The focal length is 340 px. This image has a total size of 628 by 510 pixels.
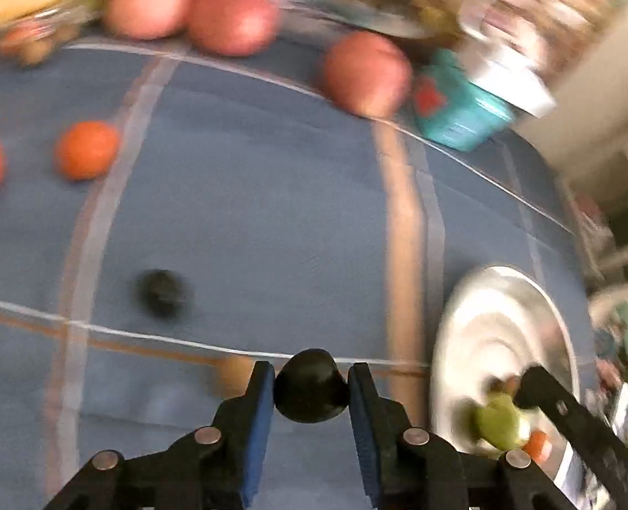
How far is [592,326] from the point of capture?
0.410 metres

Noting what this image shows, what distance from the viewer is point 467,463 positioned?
6.3 centimetres

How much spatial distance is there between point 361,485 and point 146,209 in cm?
21.2

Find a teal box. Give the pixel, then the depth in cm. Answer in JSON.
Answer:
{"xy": [460, 115], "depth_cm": 30.0}

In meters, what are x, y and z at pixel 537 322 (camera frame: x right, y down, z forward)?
(0.231, 0.065, 0.293)

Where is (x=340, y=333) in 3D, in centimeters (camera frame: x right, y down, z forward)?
(1.6, 4.8, 20.7)

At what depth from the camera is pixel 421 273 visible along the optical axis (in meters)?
0.251

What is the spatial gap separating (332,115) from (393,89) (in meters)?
0.059

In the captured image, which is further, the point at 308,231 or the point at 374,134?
the point at 374,134

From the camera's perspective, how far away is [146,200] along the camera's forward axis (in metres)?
0.183

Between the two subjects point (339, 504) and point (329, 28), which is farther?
point (329, 28)

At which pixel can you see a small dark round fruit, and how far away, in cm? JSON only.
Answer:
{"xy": [310, 393], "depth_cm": 11.4}

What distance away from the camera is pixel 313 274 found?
0.213m

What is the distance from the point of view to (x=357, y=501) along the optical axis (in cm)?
16.8

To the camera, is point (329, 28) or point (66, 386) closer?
point (66, 386)

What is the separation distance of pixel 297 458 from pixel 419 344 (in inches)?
4.63

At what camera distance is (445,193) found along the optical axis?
302 mm

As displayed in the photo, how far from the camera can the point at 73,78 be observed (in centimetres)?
18.5

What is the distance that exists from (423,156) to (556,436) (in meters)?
0.322
